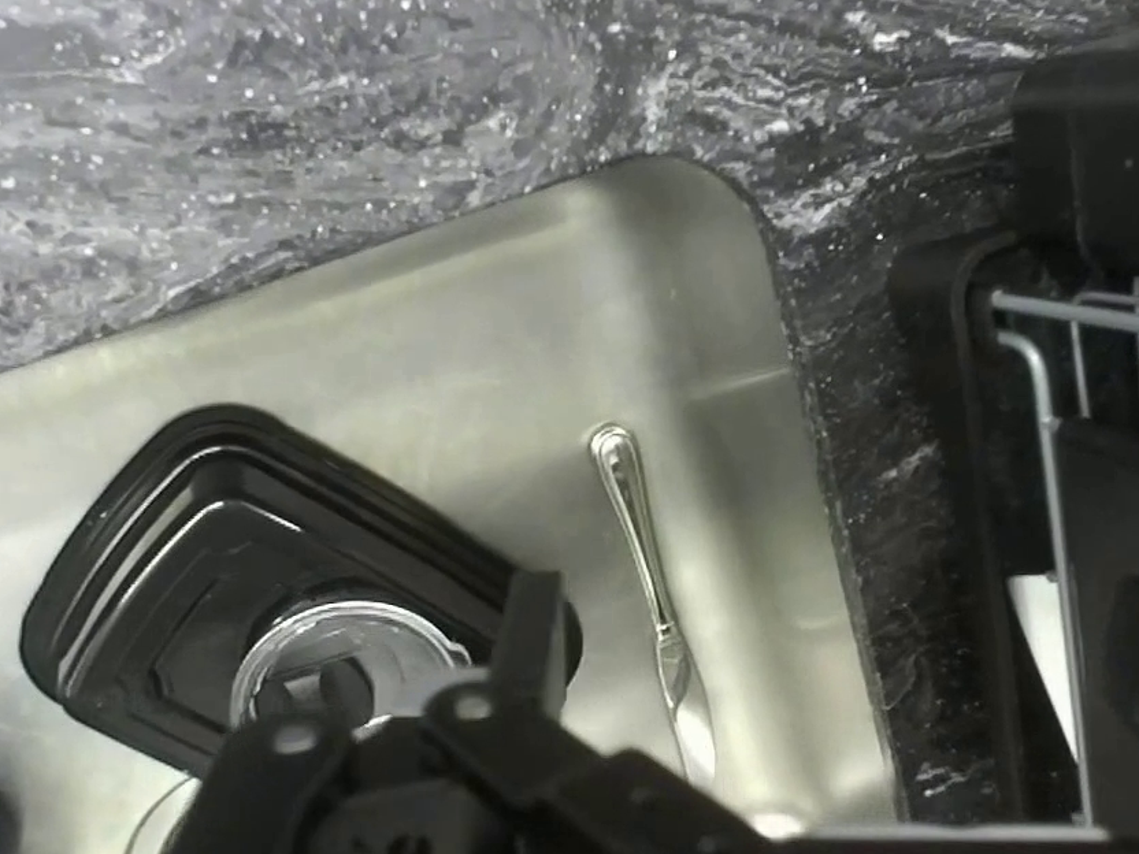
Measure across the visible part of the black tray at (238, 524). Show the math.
True size ≈ 13.9 cm
Edge pixels: (183, 770), (354, 462)
Apparent size = √((354 - 183)² + (770 - 462)²) = 352 px
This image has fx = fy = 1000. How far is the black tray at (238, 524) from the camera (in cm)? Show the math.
Depth = focal length · true size / apparent size = 1000 · 13.9 / 352 = 39.5 cm
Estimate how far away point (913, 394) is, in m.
0.348
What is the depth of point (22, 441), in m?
0.388
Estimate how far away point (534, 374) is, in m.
0.448
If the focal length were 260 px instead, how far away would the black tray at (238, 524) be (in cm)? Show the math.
Depth = focal length · true size / apparent size = 260 · 13.9 / 352 = 10.3 cm
